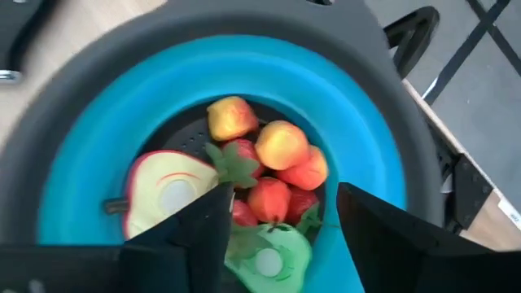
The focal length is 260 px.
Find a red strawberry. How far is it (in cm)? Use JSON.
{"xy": [245, 219], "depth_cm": 16.6}
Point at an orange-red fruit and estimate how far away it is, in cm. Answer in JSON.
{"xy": [281, 146], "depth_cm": 15.7}
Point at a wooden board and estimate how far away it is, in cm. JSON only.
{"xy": [84, 19], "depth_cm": 16.4}
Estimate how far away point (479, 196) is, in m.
0.296
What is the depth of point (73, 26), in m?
0.163
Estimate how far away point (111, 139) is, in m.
0.127
